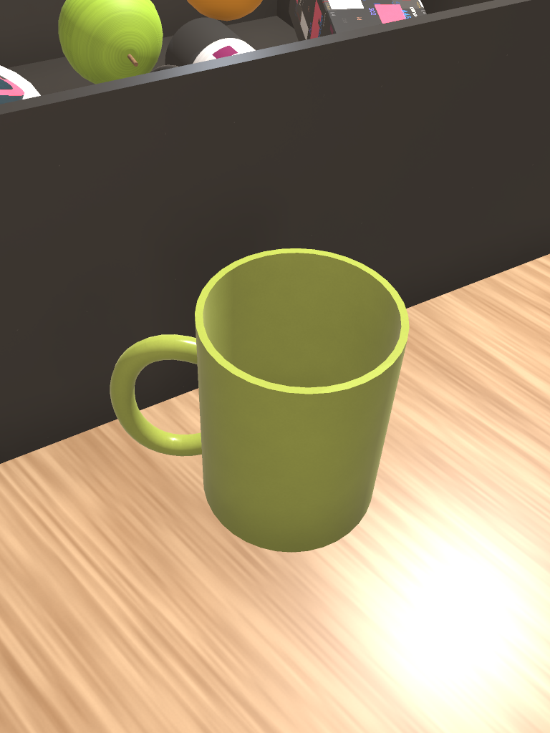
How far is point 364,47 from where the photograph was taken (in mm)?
313

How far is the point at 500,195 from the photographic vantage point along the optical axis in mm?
426

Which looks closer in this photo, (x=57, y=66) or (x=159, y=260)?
(x=159, y=260)

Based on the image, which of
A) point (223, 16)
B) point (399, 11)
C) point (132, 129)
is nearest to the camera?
point (132, 129)

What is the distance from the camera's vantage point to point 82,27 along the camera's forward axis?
1.427 feet

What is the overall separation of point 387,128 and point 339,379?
117mm

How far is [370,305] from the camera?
31.7 cm

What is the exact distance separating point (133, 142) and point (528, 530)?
0.24 m

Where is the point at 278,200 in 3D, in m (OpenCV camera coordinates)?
(0.002, -0.074, 0.345)

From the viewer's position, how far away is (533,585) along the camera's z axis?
33.2cm

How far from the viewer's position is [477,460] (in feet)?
1.24

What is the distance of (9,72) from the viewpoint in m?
0.46

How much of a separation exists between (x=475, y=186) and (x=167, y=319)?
0.18m

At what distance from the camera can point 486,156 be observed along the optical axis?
39.8cm

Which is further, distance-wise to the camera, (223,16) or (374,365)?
(223,16)

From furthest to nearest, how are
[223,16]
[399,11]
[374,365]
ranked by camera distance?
[223,16]
[399,11]
[374,365]

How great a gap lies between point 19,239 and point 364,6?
0.30 metres

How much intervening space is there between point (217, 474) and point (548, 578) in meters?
0.15

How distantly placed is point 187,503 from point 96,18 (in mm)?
277

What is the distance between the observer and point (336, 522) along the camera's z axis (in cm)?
33.0

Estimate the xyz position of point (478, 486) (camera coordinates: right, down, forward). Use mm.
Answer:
(97, 57, 366)

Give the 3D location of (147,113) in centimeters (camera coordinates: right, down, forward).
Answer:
(-4.7, -9.3, 28.3)

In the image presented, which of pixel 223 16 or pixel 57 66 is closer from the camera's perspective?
pixel 223 16
